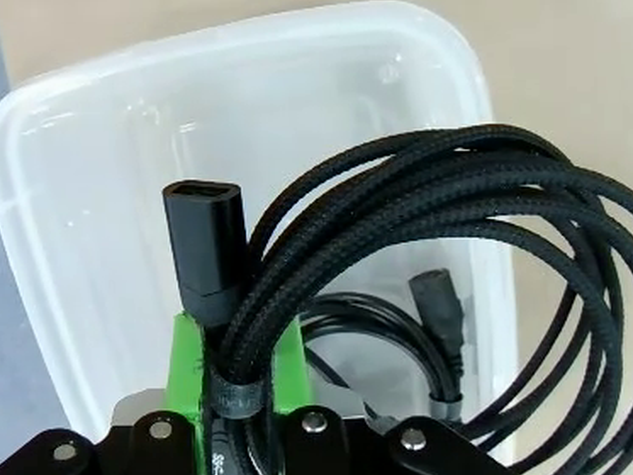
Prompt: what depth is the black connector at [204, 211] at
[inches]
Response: 4.9 inches

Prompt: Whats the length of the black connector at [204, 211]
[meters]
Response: 0.032 meters

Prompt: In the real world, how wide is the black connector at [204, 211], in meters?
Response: 0.016 meters

